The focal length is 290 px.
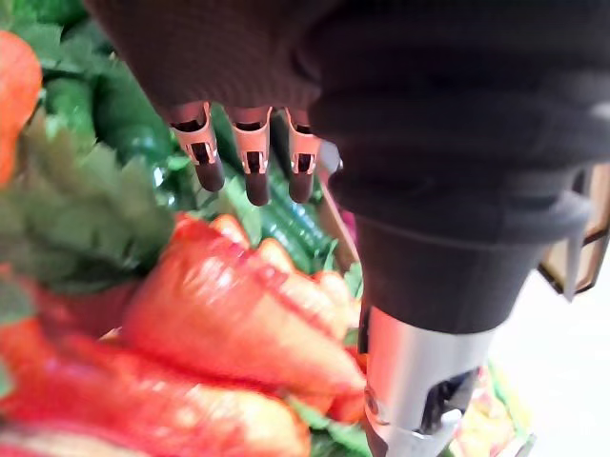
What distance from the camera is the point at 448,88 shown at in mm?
48

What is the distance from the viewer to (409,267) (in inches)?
2.41

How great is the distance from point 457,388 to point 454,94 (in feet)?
0.224

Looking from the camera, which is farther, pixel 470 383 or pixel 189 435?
pixel 189 435

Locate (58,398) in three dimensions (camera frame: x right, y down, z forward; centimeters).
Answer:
(-8.2, 5.2, 9.3)

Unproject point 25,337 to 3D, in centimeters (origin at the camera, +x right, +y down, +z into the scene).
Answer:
(-9.6, 3.3, 9.5)

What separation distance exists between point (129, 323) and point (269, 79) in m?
0.100

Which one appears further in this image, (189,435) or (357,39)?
(189,435)

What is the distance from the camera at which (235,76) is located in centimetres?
7.5

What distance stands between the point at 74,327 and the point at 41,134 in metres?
0.080

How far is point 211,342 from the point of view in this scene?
0.116 meters

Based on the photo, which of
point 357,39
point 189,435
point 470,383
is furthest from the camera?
point 189,435

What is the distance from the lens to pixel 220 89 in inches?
3.19

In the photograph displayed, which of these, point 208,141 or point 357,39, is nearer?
point 357,39

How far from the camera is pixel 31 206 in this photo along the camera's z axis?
0.111 m

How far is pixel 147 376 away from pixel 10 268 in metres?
0.065

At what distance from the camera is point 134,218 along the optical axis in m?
0.128

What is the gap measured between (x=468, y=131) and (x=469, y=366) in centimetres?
5.5

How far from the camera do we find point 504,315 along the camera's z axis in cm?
6.8

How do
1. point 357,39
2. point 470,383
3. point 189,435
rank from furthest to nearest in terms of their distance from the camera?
point 189,435
point 470,383
point 357,39

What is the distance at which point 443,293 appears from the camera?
0.061m

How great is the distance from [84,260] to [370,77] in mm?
129

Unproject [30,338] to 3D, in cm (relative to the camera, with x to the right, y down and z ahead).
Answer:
(-9.5, 3.3, 9.6)
